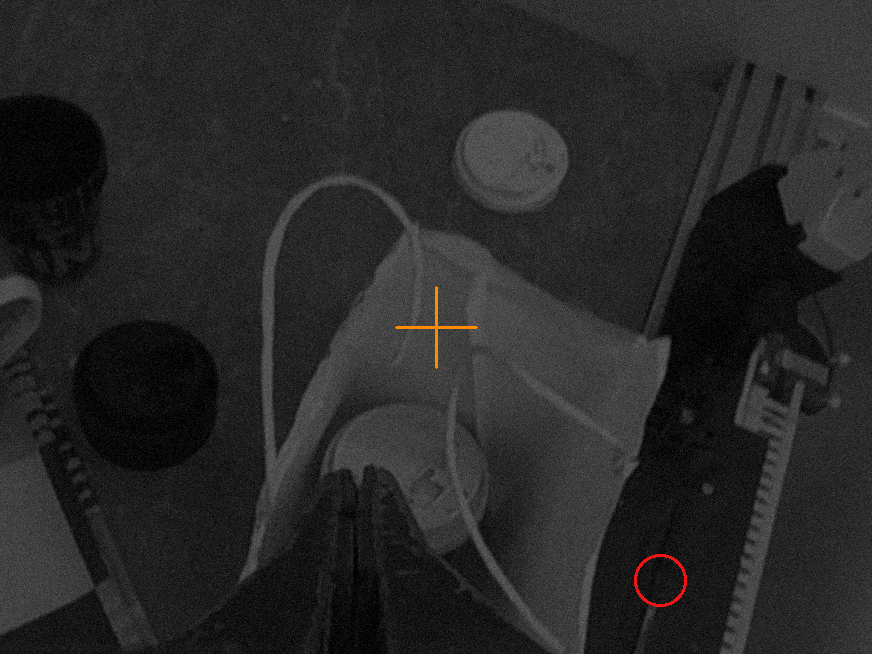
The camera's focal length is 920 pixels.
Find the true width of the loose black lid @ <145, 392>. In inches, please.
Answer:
3.4 inches
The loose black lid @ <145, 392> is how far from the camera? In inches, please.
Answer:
22.0 inches
